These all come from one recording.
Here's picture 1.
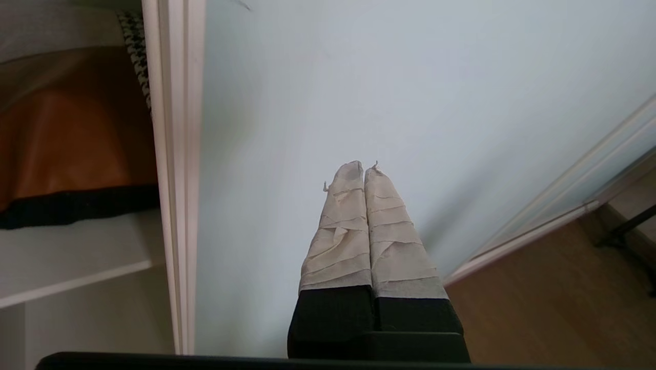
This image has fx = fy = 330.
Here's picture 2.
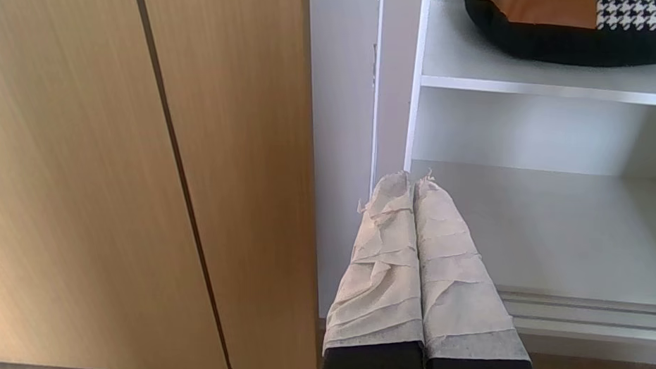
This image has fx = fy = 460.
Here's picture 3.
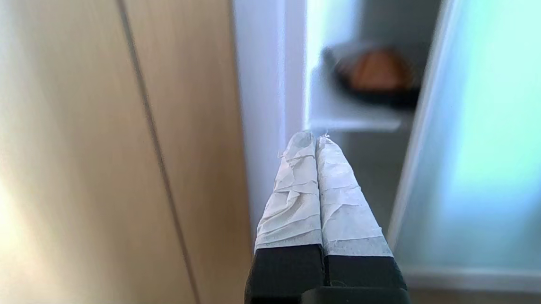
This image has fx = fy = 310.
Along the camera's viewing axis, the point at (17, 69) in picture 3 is 54.1 cm out.
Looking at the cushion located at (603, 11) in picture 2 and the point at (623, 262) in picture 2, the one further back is the point at (623, 262) in picture 2.
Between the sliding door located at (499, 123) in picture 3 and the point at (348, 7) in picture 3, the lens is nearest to the sliding door located at (499, 123) in picture 3.
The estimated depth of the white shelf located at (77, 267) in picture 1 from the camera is 40.5 cm.
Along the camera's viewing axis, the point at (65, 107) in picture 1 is 39.4 cm out.
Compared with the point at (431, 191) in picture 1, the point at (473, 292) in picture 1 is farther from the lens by 79.5 cm.
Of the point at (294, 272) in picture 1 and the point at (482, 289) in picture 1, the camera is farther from the point at (482, 289) in picture 1.
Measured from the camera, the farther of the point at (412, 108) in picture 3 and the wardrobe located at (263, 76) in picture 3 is the point at (412, 108) in picture 3.
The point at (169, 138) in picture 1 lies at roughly 23.1 cm from the camera.
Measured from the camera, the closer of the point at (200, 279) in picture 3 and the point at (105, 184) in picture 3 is the point at (105, 184) in picture 3.
